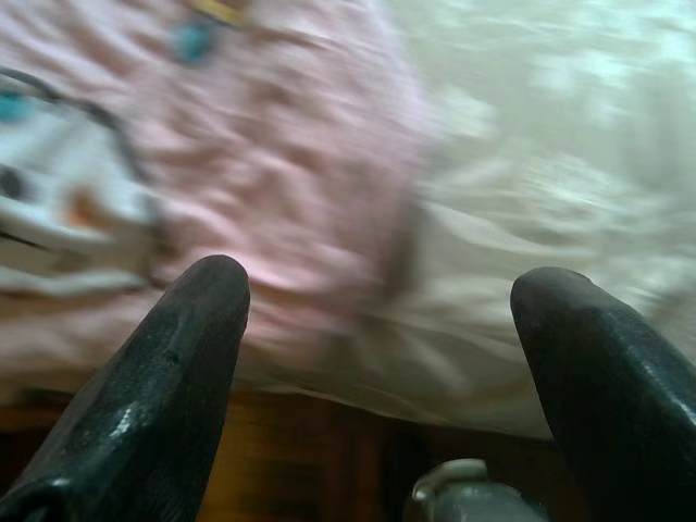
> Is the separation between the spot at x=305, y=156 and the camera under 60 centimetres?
Yes.
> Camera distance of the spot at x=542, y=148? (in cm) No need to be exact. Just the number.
30
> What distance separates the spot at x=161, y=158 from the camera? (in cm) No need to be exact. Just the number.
27
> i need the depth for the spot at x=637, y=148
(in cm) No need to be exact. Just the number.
29
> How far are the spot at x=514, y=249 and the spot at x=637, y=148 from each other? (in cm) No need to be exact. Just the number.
11
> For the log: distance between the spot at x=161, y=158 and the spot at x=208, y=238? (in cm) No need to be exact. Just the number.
6
